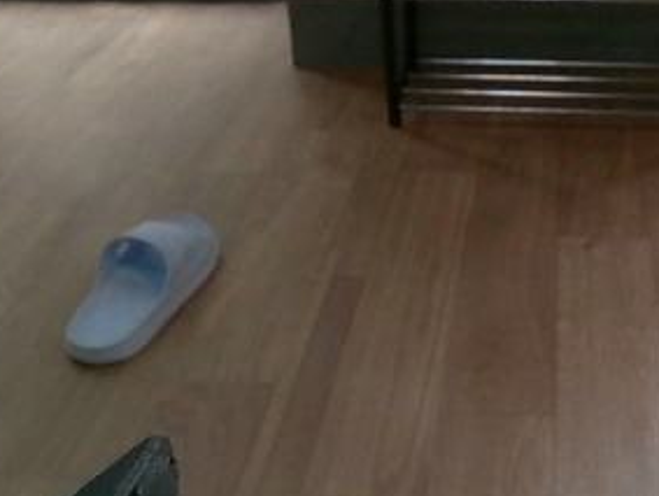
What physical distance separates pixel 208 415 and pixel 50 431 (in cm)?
13.9

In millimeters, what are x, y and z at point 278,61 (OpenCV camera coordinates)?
(-81, -311, 1593)

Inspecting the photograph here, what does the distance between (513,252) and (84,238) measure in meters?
0.50

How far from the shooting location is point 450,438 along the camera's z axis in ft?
2.64

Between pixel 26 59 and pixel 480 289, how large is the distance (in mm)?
1039

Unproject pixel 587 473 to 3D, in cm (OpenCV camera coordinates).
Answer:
(21.4, 18.9, 74.8)

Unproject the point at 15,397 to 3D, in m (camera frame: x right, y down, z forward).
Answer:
(-0.288, 0.139, 0.920)

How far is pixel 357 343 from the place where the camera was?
3.052 ft

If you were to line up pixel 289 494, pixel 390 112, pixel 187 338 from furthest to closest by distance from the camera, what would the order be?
pixel 390 112 > pixel 187 338 > pixel 289 494

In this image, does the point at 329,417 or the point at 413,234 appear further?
the point at 413,234

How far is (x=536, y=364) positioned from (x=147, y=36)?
3.679ft

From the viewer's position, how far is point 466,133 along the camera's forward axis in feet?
4.30

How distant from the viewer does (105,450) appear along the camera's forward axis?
33.22 inches

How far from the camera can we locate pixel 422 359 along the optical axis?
897mm

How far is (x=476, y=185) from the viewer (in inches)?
46.62

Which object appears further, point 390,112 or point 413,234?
point 390,112

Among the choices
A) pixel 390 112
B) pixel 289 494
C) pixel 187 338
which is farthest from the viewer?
pixel 390 112

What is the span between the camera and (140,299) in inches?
38.20

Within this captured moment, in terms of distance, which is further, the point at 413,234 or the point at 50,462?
the point at 413,234

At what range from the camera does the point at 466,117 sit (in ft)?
4.46

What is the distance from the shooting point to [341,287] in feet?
3.33

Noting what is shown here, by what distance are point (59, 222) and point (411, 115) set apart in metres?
0.51

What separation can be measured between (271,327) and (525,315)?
260 mm
